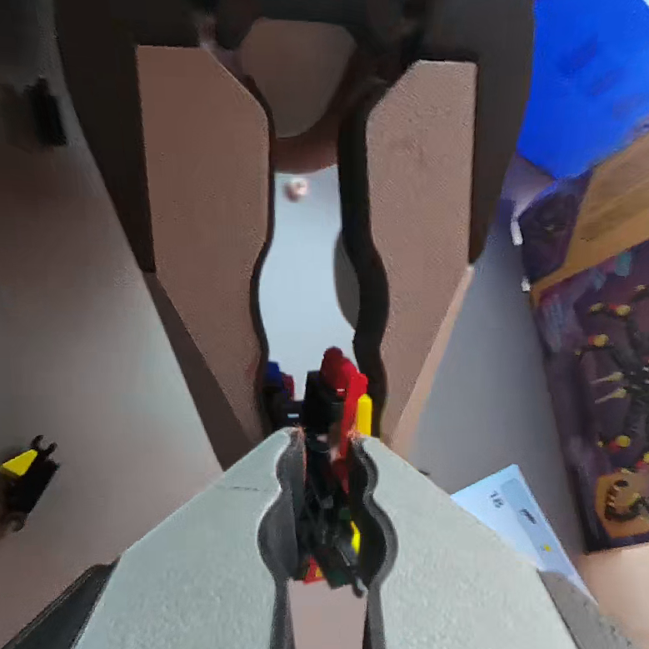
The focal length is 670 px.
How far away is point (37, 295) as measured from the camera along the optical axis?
22.1 centimetres

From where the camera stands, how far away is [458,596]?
84 millimetres

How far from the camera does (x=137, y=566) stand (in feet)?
0.295

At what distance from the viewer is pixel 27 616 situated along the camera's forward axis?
173mm

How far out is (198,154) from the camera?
5.83 inches

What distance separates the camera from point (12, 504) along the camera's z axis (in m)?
0.179

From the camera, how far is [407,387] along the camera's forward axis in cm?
16.1

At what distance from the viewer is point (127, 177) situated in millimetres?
145
